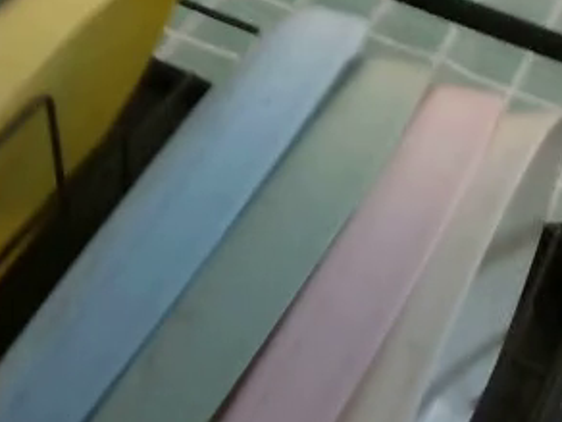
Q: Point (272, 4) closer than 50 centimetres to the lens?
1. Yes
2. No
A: 2. No
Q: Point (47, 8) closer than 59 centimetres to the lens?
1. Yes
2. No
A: 1. Yes
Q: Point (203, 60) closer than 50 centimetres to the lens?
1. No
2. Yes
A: 1. No
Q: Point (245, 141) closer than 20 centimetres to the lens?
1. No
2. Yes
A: 1. No
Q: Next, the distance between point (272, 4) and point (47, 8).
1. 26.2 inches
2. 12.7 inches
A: 2. 12.7 inches
